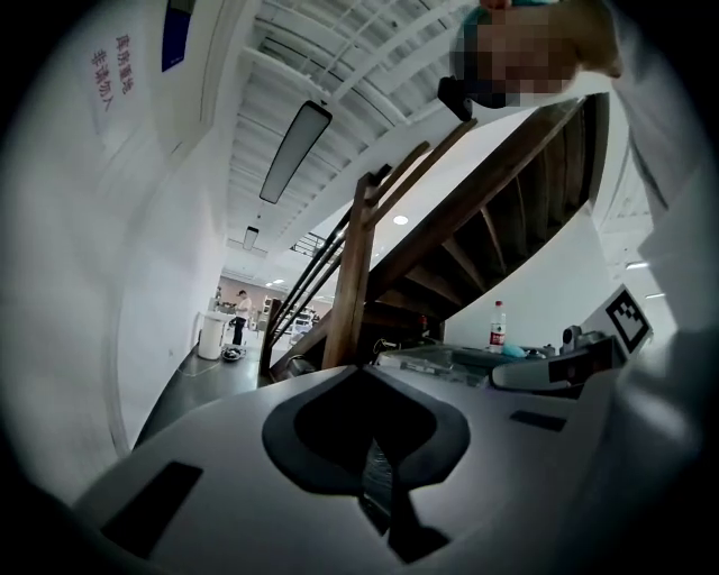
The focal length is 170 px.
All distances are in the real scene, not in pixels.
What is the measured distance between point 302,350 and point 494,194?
6.282 ft

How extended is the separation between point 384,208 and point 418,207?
22.2cm

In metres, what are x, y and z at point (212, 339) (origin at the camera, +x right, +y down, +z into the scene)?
(-2.421, 0.942, 2.270)

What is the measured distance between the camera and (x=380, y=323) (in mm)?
1457

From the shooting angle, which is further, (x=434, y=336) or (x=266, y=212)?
(x=266, y=212)

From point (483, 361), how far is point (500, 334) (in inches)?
8.15

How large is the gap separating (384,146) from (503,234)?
112.7cm

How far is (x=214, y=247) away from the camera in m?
2.348

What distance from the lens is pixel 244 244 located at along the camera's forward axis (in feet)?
9.317

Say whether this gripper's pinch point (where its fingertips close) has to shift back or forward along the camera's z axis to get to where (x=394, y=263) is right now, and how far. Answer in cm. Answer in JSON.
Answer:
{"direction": "forward", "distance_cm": 88.5}

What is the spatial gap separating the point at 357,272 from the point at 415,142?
99.1 cm

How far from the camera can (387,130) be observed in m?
1.060

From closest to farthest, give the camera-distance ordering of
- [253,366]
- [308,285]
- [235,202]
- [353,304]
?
[353,304] < [308,285] < [235,202] < [253,366]

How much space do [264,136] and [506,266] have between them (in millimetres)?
2613

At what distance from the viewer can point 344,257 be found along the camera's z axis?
1.166 m

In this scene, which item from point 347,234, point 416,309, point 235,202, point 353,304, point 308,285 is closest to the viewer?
point 353,304

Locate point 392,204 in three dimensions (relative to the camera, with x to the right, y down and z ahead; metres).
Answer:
(0.230, -0.515, 1.037)

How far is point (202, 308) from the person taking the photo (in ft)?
8.731

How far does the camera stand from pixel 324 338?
1.378m

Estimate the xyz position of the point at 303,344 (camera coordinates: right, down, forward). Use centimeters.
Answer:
(-54.4, 61.8, 163.7)

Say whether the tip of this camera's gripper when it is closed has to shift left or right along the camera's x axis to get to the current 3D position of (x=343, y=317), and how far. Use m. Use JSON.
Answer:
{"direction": "left", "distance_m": 0.092}

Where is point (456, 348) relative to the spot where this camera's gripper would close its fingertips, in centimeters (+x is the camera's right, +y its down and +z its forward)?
(41.4, 22.3, 52.6)

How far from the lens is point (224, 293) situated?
5.101 m

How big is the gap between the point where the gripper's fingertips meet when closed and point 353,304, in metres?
0.932

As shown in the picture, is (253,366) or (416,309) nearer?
(416,309)

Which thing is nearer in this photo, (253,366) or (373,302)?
(373,302)

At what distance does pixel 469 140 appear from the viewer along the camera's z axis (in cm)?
73.1
